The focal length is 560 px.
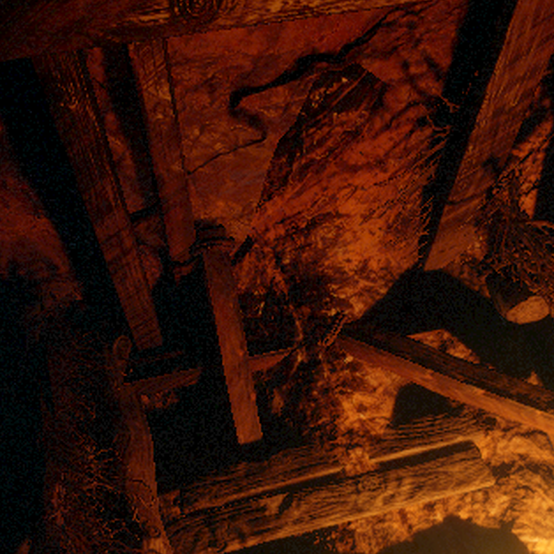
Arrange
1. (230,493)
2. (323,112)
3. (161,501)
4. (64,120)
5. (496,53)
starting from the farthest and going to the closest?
(161,501) → (230,493) → (323,112) → (496,53) → (64,120)

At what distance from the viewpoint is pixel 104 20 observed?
6.59ft

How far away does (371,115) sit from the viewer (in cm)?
302

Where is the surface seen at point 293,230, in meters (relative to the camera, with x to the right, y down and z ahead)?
(0.09, -0.23, 3.21)

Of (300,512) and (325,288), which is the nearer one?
(300,512)

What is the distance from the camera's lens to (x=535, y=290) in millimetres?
2964

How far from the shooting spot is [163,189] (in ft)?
9.33

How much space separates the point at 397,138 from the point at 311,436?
1754 mm

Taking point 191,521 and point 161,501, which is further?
point 161,501

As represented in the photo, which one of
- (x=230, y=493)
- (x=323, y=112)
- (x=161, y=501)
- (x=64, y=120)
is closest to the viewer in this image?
(x=64, y=120)

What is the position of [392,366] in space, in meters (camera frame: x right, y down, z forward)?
(0.68, 0.54, 3.31)

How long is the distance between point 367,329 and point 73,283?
1773mm

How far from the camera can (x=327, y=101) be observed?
2880mm

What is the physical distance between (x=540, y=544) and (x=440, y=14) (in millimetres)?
2774

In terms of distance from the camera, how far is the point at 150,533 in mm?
2626

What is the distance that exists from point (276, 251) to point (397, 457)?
1.43 metres

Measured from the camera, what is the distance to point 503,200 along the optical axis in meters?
3.54

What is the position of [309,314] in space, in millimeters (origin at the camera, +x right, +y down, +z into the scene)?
(197, 246, 3420)

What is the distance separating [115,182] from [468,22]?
1.79m

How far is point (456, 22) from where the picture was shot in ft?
9.42

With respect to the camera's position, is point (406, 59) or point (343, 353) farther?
point (343, 353)

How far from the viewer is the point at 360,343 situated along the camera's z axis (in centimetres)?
332

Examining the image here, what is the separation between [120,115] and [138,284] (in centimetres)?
82
